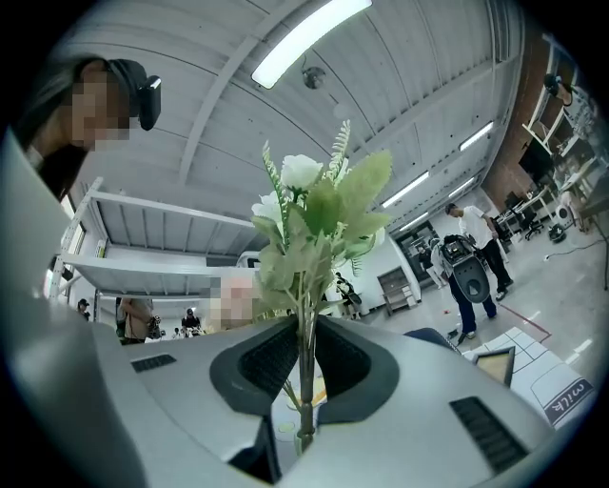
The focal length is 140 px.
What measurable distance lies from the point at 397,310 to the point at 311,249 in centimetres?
531.7

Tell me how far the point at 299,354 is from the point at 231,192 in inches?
95.35

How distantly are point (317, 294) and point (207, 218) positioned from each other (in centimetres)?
116.9

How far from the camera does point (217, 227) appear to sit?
1116mm

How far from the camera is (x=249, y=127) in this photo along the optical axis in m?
1.316

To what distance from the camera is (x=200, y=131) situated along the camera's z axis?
100.5 centimetres

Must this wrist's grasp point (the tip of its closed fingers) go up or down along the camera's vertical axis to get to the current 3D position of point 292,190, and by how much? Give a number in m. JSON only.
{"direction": "up", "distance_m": 0.093}

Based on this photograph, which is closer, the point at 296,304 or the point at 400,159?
the point at 296,304

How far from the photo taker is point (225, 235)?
1.246 metres

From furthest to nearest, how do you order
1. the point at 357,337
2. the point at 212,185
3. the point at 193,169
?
the point at 212,185 > the point at 193,169 > the point at 357,337

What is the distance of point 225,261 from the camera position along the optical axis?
1.517m

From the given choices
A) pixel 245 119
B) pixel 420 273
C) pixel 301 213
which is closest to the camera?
pixel 301 213

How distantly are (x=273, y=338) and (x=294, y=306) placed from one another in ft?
0.105

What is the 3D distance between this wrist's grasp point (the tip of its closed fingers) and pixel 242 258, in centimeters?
128.9

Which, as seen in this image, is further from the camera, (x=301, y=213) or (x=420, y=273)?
(x=420, y=273)

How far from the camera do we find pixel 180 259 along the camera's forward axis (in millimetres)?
1161

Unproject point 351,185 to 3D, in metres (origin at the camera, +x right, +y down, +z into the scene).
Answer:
(0.034, -0.045, 0.101)

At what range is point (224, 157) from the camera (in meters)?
1.522

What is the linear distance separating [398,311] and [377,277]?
4.246 feet

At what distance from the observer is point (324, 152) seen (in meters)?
1.927

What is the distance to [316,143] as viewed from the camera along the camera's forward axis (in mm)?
1751

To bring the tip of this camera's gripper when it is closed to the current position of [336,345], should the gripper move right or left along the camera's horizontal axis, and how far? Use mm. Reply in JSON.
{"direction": "right", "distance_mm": 25}

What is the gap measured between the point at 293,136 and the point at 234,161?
2.738ft

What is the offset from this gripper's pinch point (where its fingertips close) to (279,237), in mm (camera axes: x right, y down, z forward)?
(-13, -58, 0)

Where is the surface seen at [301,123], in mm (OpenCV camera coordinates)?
(-63, -1480, 1443)

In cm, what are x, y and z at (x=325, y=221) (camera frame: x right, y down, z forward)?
(1.4, -1.7, 10.0)

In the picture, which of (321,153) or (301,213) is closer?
(301,213)
